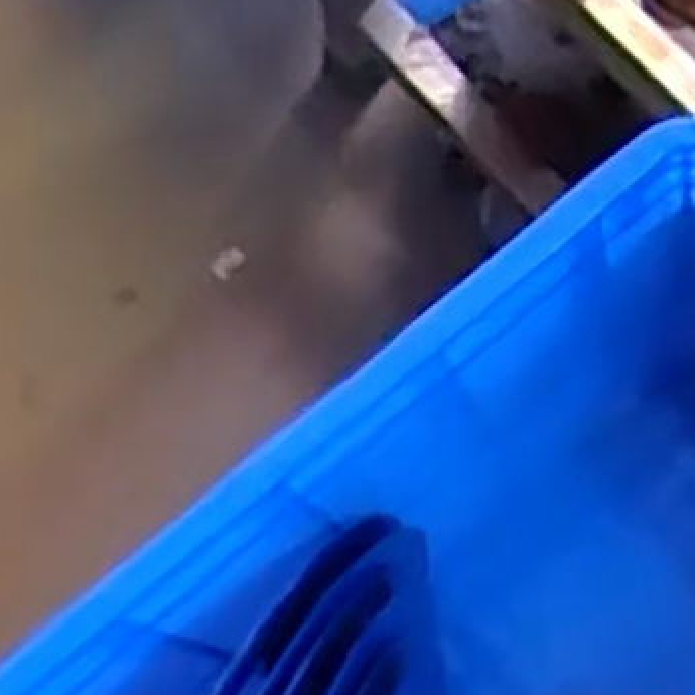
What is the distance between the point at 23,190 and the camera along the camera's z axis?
1370 millimetres

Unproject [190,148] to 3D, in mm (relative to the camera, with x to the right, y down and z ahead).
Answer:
(-136, -173, 1383)

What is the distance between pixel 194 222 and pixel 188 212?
0.010 m

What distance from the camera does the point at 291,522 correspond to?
2.835 ft

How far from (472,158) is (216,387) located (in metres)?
0.302

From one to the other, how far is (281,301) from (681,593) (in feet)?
1.556

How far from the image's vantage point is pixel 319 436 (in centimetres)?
81.3

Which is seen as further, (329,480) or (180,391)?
(180,391)

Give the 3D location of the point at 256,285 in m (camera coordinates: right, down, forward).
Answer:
(-0.078, -0.054, 1.370)

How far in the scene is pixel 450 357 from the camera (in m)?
0.836

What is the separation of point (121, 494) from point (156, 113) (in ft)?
1.157

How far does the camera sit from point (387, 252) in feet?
4.422

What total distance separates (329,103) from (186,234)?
0.561 feet

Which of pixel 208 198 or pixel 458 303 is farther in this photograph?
pixel 208 198

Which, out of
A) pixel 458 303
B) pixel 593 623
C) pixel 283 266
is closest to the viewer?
pixel 458 303

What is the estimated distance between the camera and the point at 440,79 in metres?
1.278

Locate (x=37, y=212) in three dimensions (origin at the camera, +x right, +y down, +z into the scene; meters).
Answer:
(-0.268, -0.117, 1.378)

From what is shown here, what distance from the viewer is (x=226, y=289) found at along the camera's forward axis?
1.374 meters

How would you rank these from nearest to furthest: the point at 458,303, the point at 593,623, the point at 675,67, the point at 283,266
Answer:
the point at 458,303, the point at 675,67, the point at 593,623, the point at 283,266

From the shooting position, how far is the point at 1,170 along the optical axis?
4.488 ft

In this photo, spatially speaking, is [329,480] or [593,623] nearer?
[329,480]

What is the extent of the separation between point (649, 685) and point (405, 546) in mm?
228

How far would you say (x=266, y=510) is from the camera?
824 mm
